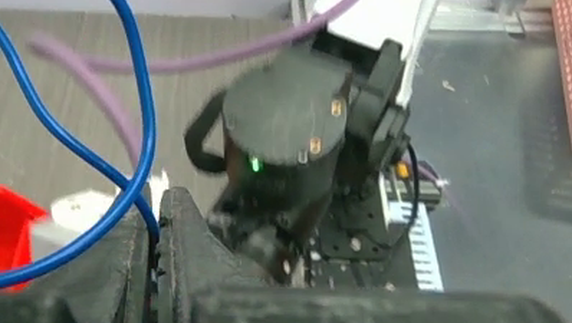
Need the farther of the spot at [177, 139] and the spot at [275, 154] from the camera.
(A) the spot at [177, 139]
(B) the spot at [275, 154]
(A)

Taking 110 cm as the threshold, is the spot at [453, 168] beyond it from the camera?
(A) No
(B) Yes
(A)

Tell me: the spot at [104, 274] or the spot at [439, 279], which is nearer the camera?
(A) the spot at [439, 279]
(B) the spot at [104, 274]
(B)

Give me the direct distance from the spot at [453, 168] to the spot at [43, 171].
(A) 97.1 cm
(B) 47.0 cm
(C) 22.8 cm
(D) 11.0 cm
(B)

